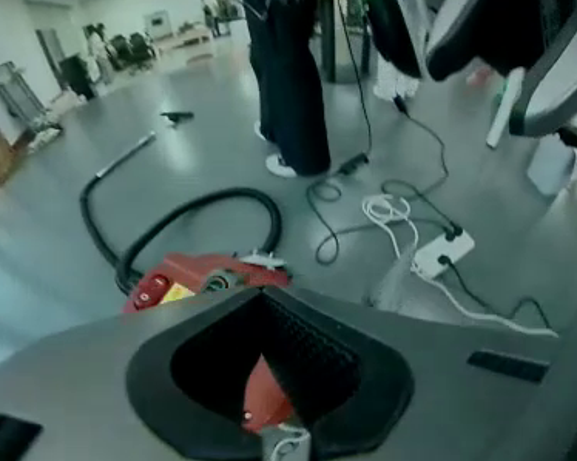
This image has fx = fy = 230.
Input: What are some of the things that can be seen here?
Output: vacuum cleaner, hose, power strip, cables, a person's legs
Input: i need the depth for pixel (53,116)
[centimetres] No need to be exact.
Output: 176 cm
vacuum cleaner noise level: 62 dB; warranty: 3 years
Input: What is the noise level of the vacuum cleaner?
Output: 62 dB
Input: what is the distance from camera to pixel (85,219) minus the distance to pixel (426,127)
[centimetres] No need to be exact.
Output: -28 cm
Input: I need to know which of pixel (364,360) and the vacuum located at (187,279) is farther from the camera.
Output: the vacuum located at (187,279)
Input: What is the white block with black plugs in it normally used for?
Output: powering several electrical devices
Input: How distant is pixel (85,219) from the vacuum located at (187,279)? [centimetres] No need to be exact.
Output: 99 cm
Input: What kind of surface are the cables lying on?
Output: a smooth grey floor
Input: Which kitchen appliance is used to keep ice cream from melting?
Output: a freezer
